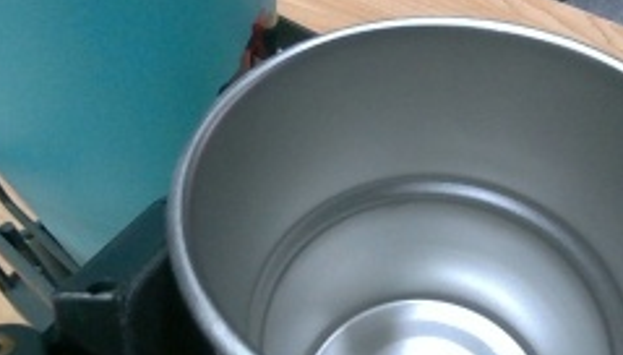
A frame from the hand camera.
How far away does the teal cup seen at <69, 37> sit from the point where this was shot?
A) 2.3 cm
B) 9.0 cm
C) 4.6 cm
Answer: B)
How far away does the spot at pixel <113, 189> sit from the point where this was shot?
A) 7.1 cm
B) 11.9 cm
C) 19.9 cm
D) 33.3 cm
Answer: B)
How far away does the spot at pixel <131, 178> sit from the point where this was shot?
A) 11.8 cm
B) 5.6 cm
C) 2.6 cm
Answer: A)
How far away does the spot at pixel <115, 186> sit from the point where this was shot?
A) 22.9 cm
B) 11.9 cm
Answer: B)
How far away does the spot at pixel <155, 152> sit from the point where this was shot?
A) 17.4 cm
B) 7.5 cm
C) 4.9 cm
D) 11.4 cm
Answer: D)
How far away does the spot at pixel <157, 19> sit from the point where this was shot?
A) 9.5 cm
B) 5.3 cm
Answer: A)
